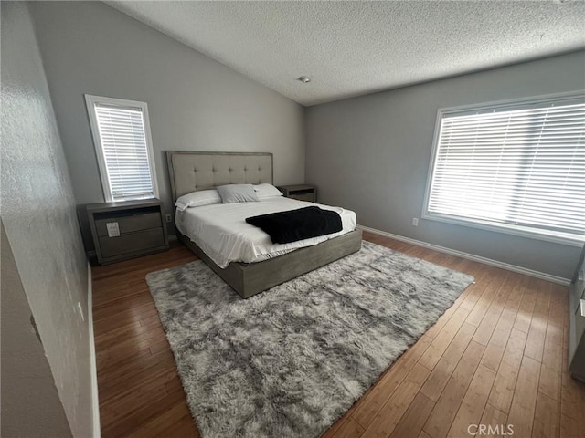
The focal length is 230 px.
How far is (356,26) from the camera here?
2197 mm

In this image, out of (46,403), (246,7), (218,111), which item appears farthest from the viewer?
(218,111)

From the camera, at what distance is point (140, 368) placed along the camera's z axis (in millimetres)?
1419

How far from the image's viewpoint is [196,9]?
2.40 m

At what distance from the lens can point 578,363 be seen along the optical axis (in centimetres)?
138

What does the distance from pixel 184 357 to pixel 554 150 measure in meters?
3.82

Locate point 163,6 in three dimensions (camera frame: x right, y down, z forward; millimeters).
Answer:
(-1389, -2282, 2447)

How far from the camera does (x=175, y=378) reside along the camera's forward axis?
1358 mm

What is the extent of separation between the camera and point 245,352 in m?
1.52

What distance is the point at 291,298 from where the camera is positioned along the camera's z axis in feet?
6.85

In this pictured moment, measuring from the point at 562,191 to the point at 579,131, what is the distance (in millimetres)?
570

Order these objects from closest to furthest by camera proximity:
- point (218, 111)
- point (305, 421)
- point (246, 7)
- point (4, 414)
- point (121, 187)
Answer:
point (4, 414) < point (305, 421) < point (246, 7) < point (121, 187) < point (218, 111)

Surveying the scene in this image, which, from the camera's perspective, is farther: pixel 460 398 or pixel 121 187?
pixel 121 187

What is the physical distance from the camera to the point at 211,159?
351 cm

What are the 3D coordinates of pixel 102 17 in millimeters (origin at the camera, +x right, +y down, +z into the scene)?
(-2115, -2248, 2541)

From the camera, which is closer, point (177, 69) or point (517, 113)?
point (517, 113)

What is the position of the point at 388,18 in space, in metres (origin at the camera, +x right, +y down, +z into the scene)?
(0.86, -1.79, 2.04)

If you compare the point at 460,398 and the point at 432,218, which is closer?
the point at 460,398

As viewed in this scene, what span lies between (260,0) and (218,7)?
51 cm

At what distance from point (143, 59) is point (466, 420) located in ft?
14.5

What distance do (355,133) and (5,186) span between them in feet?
13.4

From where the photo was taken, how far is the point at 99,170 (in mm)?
2779

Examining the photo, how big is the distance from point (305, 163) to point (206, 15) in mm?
2942
